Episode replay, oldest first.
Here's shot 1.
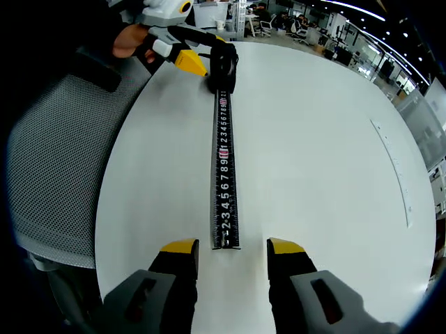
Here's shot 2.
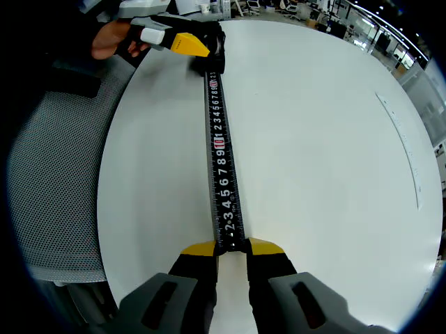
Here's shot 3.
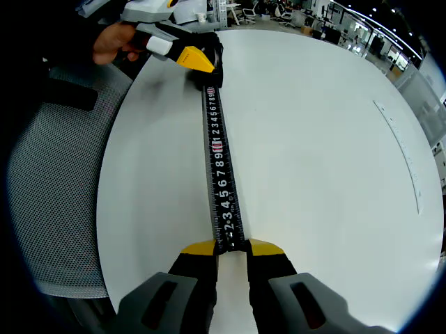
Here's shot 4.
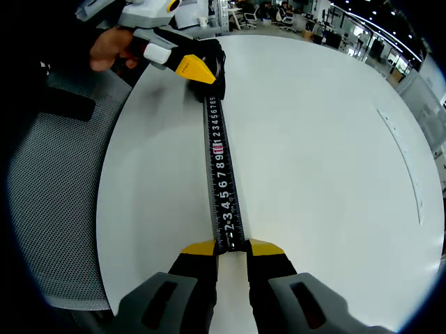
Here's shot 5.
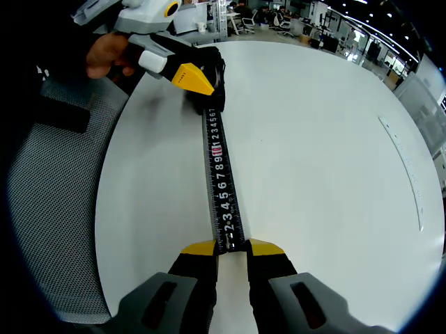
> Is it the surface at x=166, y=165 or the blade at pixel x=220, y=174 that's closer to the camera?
It looks like the blade at pixel x=220, y=174 is nearer.
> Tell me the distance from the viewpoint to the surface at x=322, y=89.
About 234 mm from the camera.
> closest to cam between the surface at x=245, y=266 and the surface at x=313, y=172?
Closer: the surface at x=245, y=266
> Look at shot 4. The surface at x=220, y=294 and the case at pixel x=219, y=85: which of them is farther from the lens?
The case at pixel x=219, y=85 is further.
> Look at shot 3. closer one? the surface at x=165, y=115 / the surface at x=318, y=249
The surface at x=318, y=249 is nearer the lens.
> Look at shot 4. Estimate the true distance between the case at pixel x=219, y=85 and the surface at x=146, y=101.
~150 mm
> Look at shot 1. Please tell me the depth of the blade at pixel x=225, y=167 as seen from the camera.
Its depth is about 161 mm.
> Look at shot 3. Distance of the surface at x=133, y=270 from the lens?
Maybe 114 mm.
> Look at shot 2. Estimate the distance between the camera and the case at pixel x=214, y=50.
Around 159 mm.
